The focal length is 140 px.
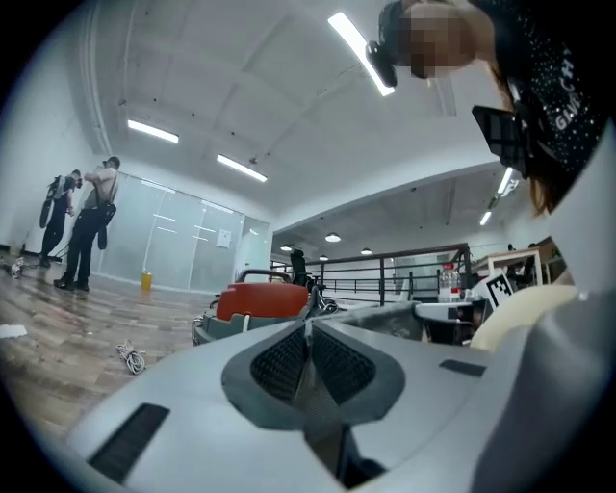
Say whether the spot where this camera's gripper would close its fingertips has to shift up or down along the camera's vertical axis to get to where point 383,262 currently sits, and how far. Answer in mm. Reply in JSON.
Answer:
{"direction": "down", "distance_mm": 223}

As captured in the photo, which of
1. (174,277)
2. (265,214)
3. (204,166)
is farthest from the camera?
(265,214)

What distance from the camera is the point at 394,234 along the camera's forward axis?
683.2cm

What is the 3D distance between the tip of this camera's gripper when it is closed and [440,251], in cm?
264.1

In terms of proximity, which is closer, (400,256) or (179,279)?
(400,256)

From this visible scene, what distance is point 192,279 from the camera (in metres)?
3.116

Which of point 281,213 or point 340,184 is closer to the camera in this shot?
point 340,184

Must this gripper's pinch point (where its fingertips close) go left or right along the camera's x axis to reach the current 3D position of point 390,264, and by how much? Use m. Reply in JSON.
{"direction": "right", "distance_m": 1.532}

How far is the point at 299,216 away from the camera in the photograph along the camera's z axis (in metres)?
4.288

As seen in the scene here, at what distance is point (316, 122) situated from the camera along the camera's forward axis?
2.840 metres

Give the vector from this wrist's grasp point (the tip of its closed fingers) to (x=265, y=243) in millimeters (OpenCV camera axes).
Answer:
(-1531, -194, 4876)

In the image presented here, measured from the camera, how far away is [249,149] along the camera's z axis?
3538 millimetres

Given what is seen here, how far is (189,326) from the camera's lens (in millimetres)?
972

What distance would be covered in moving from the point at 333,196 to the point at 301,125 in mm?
1960

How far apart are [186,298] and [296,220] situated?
339.4 centimetres

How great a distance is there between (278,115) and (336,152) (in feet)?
5.984

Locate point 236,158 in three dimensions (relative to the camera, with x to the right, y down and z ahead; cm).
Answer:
(-216.7, -267.1, 370.7)

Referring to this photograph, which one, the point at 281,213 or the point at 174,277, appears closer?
the point at 174,277

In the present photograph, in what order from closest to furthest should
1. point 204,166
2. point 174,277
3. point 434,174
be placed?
point 434,174
point 174,277
point 204,166

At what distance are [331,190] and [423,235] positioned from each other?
18.269ft

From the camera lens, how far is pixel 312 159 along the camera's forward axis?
12.939ft

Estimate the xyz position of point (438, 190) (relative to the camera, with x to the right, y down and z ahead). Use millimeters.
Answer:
(4569, -2008, 3908)

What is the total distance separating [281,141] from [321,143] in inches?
42.89

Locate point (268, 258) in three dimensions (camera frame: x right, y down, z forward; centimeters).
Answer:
(-139.6, 39.6, 490.5)

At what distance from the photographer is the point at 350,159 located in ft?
10.910

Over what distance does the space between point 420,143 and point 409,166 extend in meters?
0.596

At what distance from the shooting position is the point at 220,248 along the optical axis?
3785 mm
